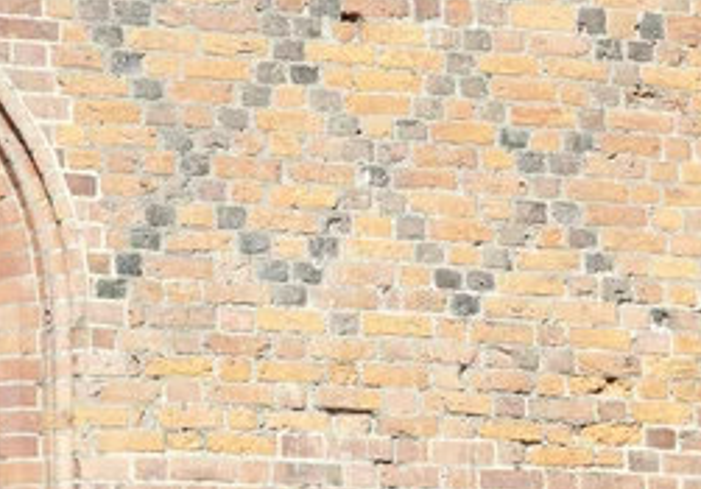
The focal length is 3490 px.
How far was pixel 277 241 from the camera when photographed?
41.2 feet

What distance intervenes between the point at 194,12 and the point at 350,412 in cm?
155

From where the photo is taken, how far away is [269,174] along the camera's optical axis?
12.6m

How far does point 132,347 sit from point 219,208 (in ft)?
2.02

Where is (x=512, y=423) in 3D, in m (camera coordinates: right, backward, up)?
(0.59, -12.79, -0.65)

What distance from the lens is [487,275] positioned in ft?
42.2

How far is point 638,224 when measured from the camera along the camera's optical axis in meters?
13.2

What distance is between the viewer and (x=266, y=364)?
12456 mm

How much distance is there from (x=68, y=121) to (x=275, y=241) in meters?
0.86

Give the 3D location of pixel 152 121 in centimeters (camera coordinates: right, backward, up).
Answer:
(-71, -1249, 44)

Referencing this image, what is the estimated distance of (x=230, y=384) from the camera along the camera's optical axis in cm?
1239

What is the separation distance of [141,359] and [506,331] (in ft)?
4.68

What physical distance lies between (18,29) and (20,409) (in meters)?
1.34

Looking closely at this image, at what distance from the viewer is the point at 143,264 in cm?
1238

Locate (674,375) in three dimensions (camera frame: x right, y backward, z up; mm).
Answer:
(1215, -13092, -492)

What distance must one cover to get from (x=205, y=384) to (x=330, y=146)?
40.4 inches

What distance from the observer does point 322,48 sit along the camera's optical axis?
12.8 meters

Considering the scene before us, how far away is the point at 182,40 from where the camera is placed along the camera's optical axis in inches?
495
